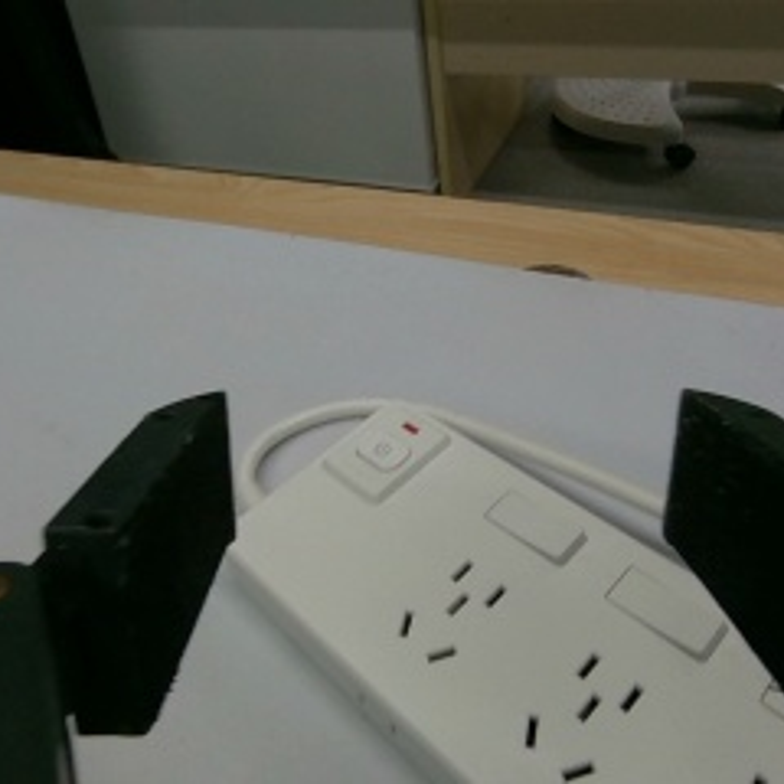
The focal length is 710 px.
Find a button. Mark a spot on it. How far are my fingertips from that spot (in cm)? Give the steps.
Where the fingertips would meet: at (446, 432), depth ≈ 11.2 cm
Button: at (537, 530), depth ≈ 21.7 cm
Ahead = object depth − fingertip depth = 21.7 − 11.2 = 10.5 cm
Right of the fingertips ≈ 3.6 cm
Down from the fingertips ≈ 3.6 cm
Distance = √(ahead² + right² + down²) = √(10.5² + 3.6² + 3.6²) = 11.7 cm
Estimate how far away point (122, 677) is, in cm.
6.9
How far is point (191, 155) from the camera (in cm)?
170.0
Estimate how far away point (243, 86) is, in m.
1.540
